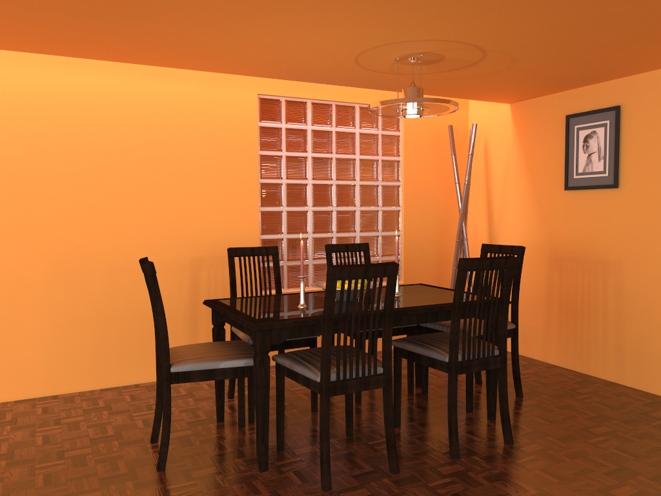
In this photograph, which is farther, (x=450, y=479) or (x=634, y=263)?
(x=634, y=263)

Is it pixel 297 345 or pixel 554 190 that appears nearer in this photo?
pixel 297 345

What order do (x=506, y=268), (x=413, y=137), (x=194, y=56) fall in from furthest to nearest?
(x=413, y=137), (x=194, y=56), (x=506, y=268)

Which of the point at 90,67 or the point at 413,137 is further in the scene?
the point at 413,137

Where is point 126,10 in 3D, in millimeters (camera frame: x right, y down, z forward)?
(-735, -857, 2067)

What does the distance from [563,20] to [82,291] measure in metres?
2.69

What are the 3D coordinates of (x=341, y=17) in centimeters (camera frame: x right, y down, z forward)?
(4, -87, 216)

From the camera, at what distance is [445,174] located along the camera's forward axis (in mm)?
4229

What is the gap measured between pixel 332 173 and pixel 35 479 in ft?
7.99

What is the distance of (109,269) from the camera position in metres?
3.20

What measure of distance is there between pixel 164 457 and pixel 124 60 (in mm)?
1820

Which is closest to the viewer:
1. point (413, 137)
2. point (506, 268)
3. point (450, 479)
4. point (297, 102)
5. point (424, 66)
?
point (450, 479)

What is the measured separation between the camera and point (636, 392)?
10.1 ft

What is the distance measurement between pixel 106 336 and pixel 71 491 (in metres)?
1.29

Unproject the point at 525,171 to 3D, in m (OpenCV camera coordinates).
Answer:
(1.30, -0.51, 3.82)

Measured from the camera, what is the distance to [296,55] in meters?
2.68

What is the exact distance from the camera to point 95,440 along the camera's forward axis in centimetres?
249

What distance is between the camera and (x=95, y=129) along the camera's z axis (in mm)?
3131

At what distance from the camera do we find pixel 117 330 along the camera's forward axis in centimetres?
324

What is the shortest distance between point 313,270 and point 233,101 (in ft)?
3.90

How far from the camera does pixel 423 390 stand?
3.08m

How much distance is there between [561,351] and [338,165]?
186cm

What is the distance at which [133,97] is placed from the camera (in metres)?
3.21
